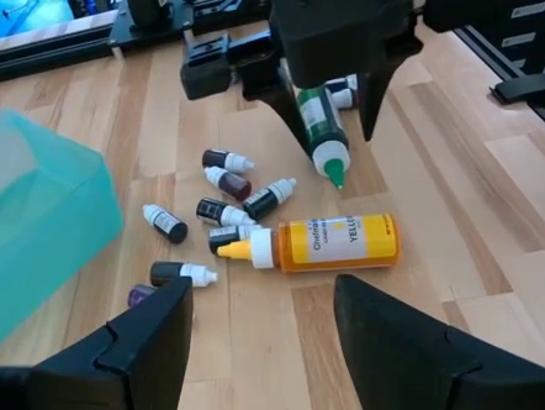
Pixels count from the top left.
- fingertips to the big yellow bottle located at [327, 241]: 6.1 in
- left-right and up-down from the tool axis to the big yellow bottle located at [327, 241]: right 2.0 in and down 1.6 in
